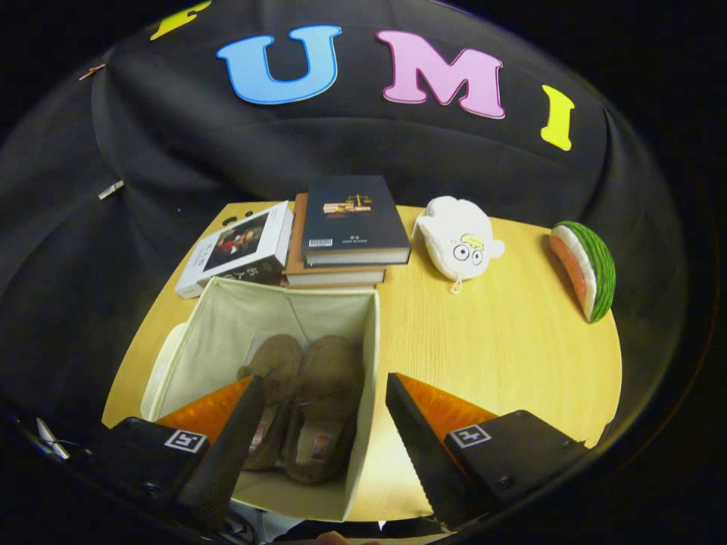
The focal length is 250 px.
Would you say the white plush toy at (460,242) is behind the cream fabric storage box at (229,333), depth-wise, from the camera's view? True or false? True
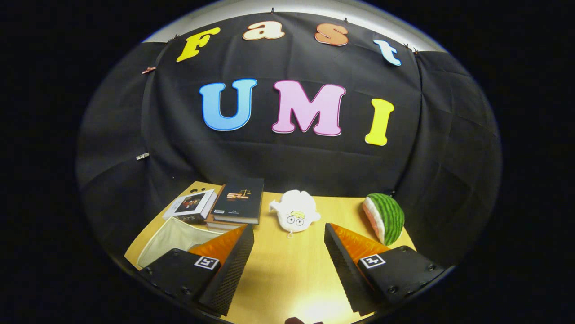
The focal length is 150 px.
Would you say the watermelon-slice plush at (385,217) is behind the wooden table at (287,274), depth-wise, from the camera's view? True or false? True
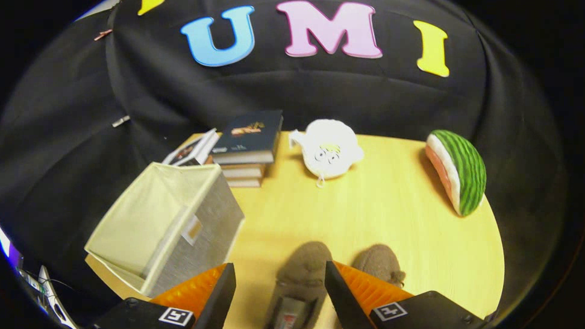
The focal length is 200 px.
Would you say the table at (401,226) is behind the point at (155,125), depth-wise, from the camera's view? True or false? False
